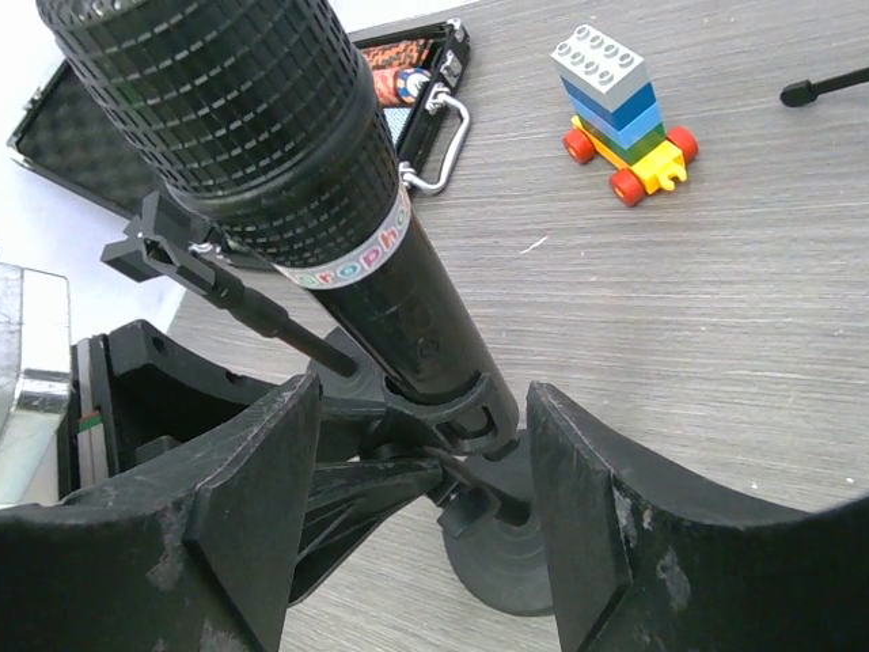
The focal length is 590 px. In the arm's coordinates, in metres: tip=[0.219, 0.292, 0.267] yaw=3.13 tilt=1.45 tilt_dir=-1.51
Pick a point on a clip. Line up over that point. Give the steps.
Clip: at (470, 408)
Going straight down, the gripper lands at: (646, 557)
Offset right in the picture ≈ -0.019 m
Offset up in the picture ≈ 0.027 m
Picture right, in the arm's axes = (cos(yaw), sin(yaw)) = (cos(3.13), sin(3.13)) = (-1.000, 0.012)
Picture up, in the arm's axes = (-sin(yaw), cos(yaw)) = (-0.012, -1.000)
Move = offset right * picture right + offset up * picture up = -0.019 * (-1.000, 0.012) + 0.027 * (-0.012, -1.000) = (0.019, -0.027) m
Target = tip + move = (0.219, 0.292) + (0.019, -0.027) = (0.238, 0.265) m
Distance to move = sqrt(0.019^2 + (-0.027)^2) = 0.033 m
Lined up already (within 0.02 m)? 0.033 >= 0.02, so no
